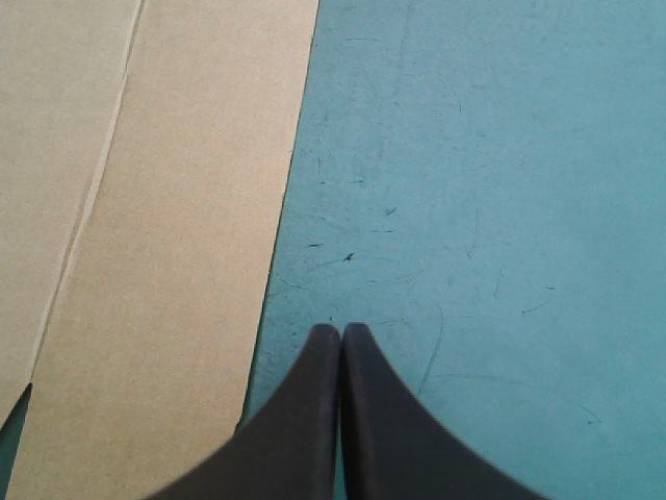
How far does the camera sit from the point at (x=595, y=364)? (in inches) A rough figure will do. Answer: 10 inches.
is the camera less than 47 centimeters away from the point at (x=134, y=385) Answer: Yep.
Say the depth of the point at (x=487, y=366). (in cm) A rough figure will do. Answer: 25 centimeters.
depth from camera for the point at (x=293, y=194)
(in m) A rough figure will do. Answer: 0.27 meters.
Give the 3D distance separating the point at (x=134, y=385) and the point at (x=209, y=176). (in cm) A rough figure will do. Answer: 11 centimeters.
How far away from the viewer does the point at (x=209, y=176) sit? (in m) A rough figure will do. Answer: 0.27 meters.
